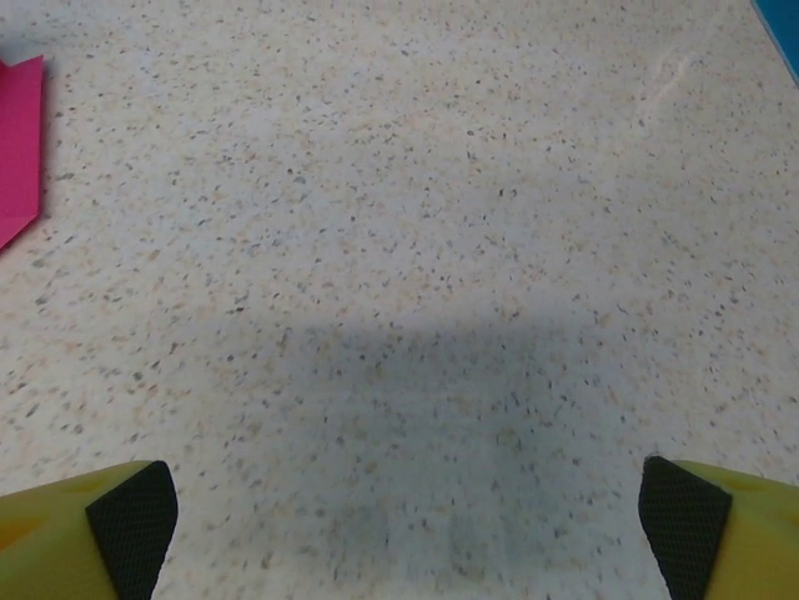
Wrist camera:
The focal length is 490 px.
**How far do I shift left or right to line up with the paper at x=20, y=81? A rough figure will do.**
18 centimeters left.

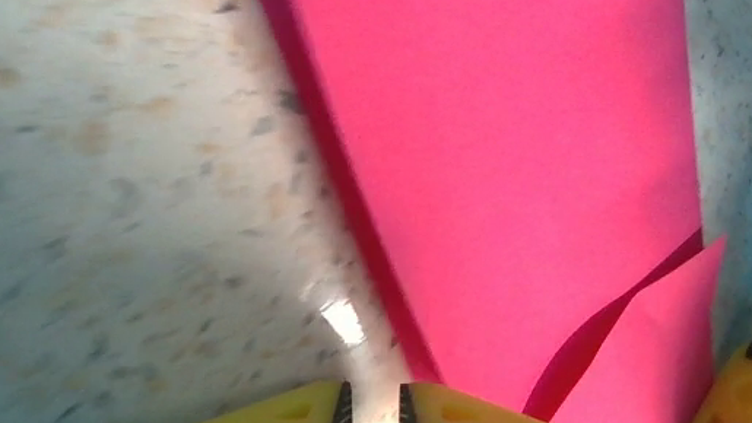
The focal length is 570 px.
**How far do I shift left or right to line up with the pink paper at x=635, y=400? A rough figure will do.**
7 centimeters right.

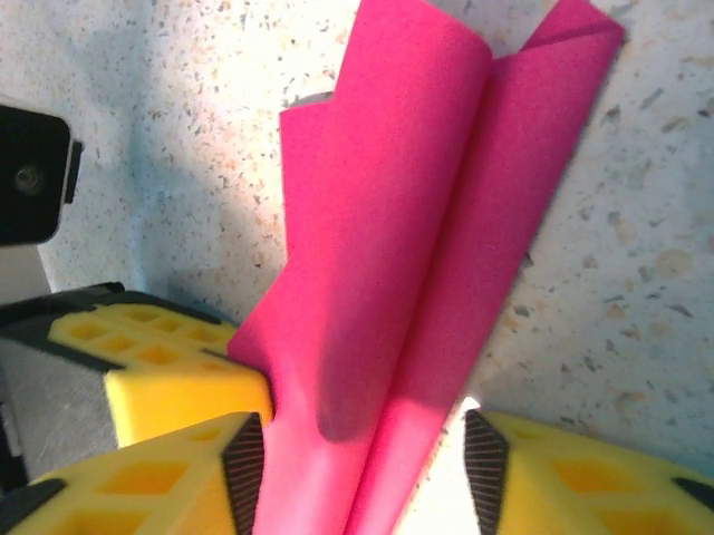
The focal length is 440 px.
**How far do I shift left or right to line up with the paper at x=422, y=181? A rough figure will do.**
1 centimeter right.

